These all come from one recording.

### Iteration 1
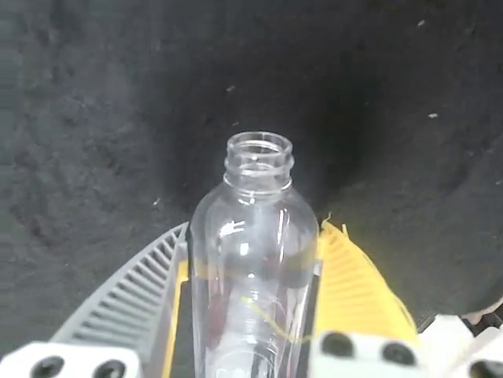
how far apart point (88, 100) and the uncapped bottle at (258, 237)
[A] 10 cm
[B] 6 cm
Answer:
[B] 6 cm

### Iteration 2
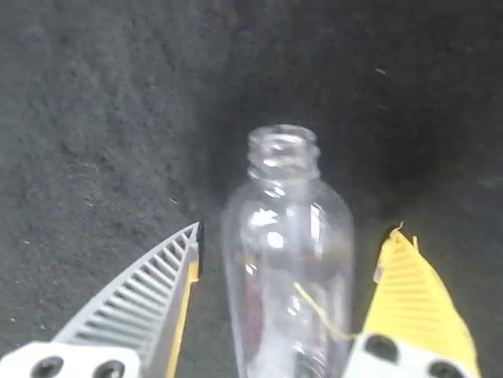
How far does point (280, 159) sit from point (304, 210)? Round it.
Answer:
2 cm
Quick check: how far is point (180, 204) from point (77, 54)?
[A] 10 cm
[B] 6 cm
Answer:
[B] 6 cm
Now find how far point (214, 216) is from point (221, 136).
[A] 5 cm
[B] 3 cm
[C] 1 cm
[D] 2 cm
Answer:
[B] 3 cm
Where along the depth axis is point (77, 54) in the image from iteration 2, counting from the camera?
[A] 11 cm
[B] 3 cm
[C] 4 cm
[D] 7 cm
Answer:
[A] 11 cm
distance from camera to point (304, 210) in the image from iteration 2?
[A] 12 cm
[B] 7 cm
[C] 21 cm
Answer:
[A] 12 cm

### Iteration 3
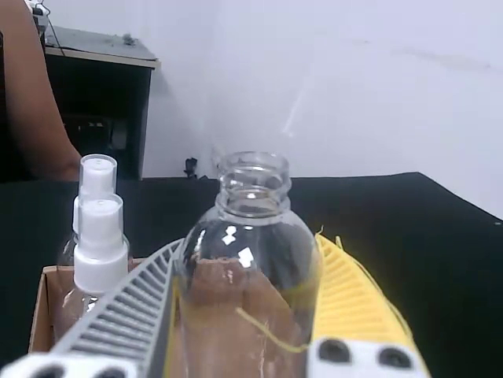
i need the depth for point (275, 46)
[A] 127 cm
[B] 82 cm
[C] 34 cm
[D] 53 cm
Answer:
[A] 127 cm
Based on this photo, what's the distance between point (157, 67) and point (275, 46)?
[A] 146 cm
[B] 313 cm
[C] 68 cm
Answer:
[C] 68 cm
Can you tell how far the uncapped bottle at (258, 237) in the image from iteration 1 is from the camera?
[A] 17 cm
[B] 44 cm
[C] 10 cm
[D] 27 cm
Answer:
[C] 10 cm
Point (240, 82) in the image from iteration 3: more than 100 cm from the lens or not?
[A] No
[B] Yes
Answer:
[B] Yes

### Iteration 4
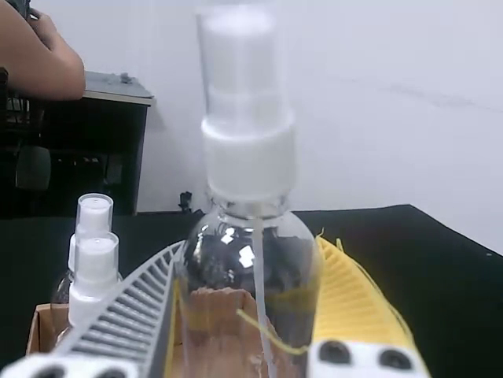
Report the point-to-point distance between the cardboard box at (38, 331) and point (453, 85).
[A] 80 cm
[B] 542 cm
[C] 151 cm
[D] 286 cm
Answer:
[A] 80 cm
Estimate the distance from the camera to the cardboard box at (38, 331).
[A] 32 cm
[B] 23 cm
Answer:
[B] 23 cm
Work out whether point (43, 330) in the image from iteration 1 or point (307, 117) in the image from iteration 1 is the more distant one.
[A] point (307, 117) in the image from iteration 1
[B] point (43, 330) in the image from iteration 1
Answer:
[B] point (43, 330) in the image from iteration 1
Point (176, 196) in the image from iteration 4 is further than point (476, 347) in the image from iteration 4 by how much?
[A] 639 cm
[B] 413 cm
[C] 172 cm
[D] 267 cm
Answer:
[C] 172 cm
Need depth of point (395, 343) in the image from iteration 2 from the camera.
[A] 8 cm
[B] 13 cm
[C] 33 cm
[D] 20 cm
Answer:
[A] 8 cm
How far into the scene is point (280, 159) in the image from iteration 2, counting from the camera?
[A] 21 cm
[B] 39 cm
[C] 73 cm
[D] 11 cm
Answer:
[D] 11 cm
